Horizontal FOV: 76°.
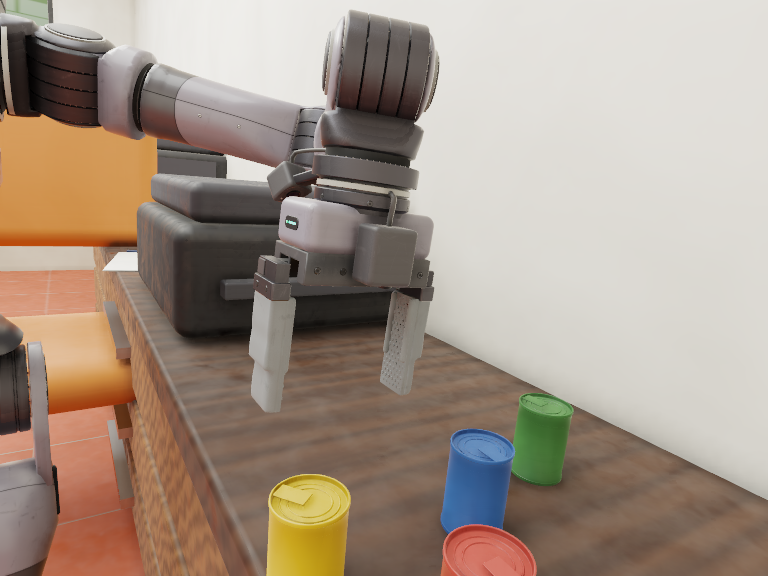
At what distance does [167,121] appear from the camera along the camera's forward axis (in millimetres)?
550

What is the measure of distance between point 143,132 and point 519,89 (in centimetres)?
55.6

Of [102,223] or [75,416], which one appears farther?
[75,416]

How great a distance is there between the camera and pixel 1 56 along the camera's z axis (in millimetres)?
502

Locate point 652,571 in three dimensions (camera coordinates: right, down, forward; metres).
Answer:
(0.222, 0.235, 0.406)

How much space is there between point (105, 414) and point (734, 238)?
7.586 ft

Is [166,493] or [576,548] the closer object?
[576,548]

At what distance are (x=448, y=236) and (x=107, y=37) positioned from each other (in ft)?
16.16

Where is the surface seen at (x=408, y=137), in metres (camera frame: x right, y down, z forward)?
(0.015, -0.093, 0.303)

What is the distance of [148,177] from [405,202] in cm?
159.3

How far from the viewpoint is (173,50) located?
121.72 inches

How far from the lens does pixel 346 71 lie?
281 mm

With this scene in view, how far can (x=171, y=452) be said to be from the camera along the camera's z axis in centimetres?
81.3

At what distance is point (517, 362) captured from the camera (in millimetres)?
809

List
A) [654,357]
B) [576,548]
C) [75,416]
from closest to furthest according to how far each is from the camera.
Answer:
[576,548] → [654,357] → [75,416]

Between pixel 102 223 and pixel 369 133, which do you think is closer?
pixel 369 133

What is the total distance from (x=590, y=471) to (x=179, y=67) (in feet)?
10.54

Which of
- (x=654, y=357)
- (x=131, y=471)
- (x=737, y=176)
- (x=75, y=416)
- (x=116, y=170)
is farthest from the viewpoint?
(x=75, y=416)

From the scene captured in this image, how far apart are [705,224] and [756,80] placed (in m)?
0.15

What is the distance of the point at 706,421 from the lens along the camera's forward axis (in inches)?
22.46

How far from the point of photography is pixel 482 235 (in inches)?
34.05

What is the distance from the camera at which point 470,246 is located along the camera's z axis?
892 mm

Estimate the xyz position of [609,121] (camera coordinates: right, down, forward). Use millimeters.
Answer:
(302, -223, 656)
